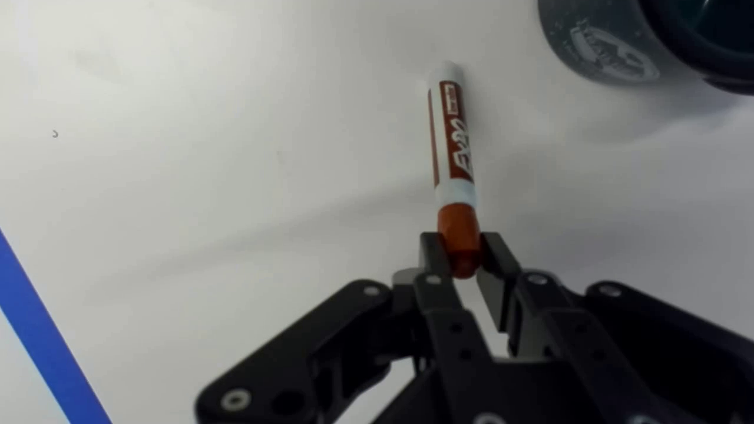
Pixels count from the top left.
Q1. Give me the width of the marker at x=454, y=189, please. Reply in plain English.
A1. From the image, the width of the marker at x=454, y=189 is estimated at 1.6 cm.

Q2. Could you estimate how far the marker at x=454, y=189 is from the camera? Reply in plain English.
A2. Measured from the camera, the marker at x=454, y=189 is 17.1 cm away.

